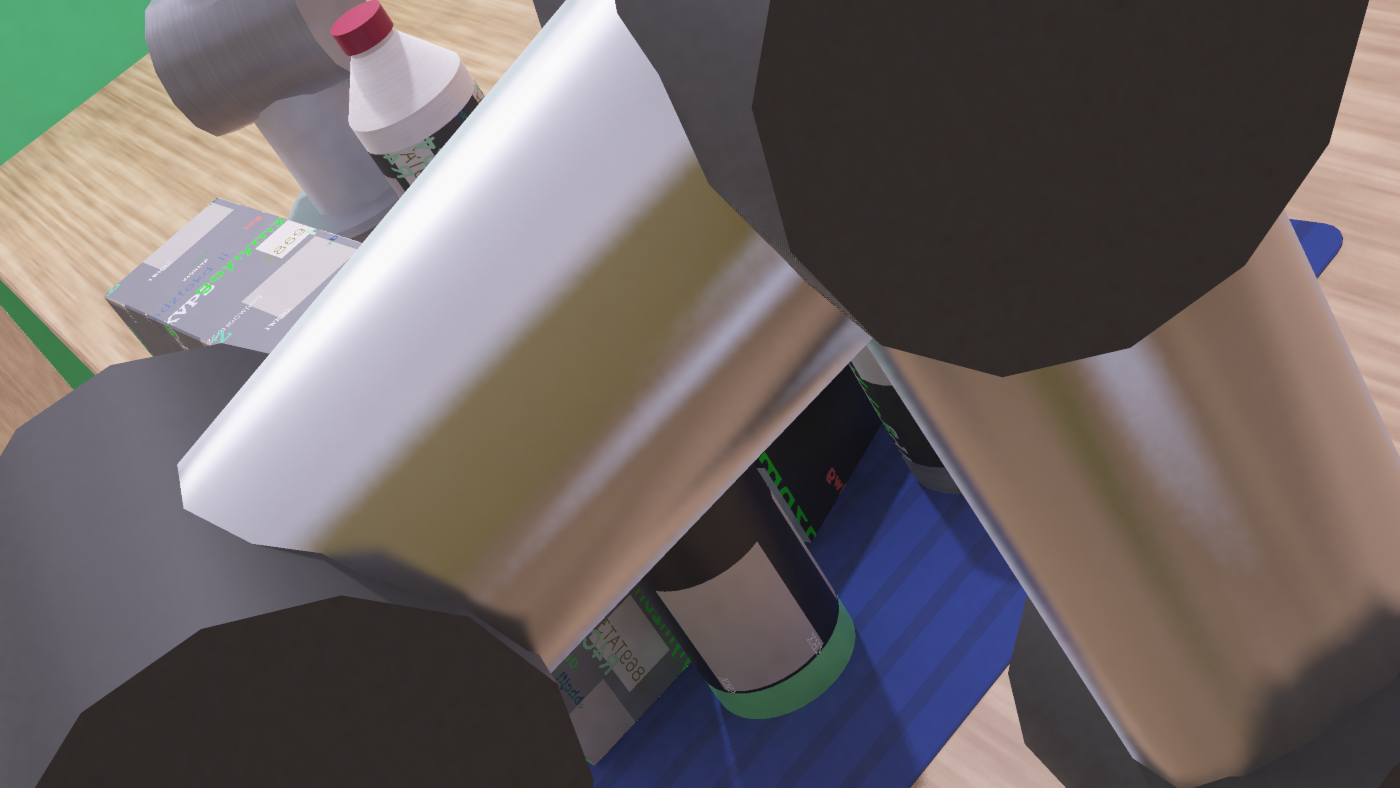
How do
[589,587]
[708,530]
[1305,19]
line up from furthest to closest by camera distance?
1. [708,530]
2. [589,587]
3. [1305,19]

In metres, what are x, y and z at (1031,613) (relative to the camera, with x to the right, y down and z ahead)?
(0.078, 0.052, 0.488)

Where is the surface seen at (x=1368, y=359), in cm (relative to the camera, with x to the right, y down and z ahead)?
(24.5, -1.3, 75.4)

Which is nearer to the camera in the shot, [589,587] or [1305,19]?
[1305,19]

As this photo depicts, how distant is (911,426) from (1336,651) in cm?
39.5

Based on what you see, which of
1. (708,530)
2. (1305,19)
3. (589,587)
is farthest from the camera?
(708,530)

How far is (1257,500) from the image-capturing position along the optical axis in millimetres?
374

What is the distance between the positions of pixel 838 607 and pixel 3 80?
1.134 meters

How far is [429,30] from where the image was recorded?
4.752ft

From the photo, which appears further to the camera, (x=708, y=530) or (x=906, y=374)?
(x=708, y=530)

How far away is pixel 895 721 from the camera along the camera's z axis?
2.398ft

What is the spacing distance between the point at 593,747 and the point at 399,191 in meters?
0.415

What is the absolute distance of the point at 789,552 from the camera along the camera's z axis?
73.9 cm

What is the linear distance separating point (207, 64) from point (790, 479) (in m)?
0.487

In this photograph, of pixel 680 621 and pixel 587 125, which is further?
pixel 680 621

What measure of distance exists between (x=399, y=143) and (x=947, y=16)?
80.6 cm

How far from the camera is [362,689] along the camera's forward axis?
1.142ft

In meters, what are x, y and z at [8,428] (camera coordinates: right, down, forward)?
(-1.090, 0.054, 3.246)

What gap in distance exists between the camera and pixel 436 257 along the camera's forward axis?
0.344 metres

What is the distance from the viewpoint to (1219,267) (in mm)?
327

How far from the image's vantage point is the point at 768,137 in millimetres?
288

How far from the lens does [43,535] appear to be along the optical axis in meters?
0.382

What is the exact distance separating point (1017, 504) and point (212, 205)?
52.3 cm
